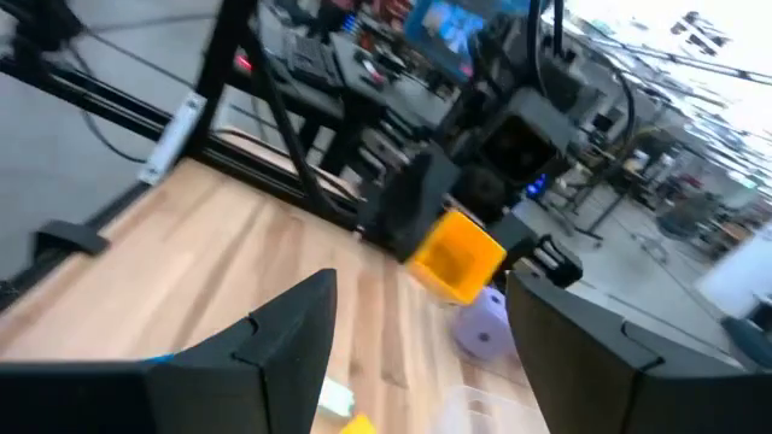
Input: In this wrist-cam shot, is the yellow block seen at (x=456, y=258) on the left or the right side of the fingers?
Output: Right
Input: How far away along the pointing direction is the yellow block seen at (x=456, y=258) from the gripper fingertips? I need it in millimetres.
Output: 66 mm
